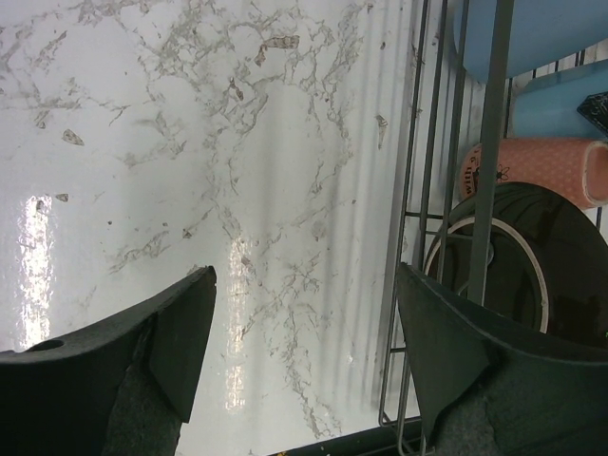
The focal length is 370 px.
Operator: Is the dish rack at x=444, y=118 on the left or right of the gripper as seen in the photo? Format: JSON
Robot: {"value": "right"}
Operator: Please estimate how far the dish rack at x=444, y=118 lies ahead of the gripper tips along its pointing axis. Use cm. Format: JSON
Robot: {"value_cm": 20.2}
